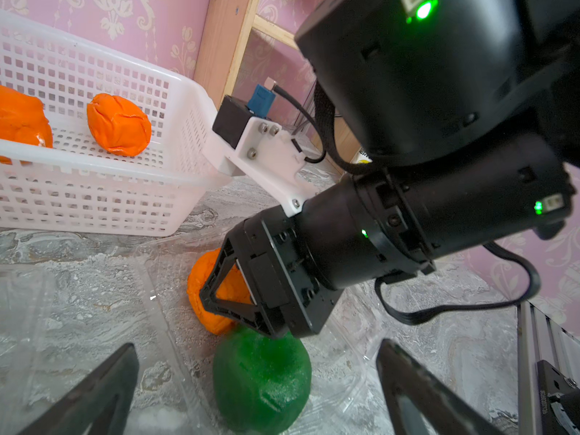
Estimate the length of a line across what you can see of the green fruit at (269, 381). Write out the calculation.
Real size ~ 6.4 cm
Edges: (213, 376), (310, 386)
Apparent size = sqrt((310 - 213)**2 + (386 - 376)**2) = 98 px
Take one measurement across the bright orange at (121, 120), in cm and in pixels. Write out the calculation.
Real size ~ 6.7 cm
Edges: (100, 145), (135, 105)
Apparent size = sqrt((135 - 100)**2 + (145 - 105)**2) = 53 px
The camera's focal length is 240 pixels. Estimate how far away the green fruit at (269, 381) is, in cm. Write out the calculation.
Depth = focal length * real size / apparent size = 240 * 6.4 / 98 = 15.7 cm
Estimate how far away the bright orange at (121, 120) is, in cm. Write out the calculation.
Depth = focal length * real size / apparent size = 240 * 6.7 / 53 = 30.3 cm
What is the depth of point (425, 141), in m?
0.084
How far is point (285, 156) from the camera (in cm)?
17.5
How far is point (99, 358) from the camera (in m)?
0.177
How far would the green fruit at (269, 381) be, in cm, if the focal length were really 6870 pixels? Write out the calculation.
Depth = focal length * real size / apparent size = 6870 * 6.4 / 98 = 448.7 cm
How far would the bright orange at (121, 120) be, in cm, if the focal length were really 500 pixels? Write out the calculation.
Depth = focal length * real size / apparent size = 500 * 6.7 / 53 = 63.2 cm
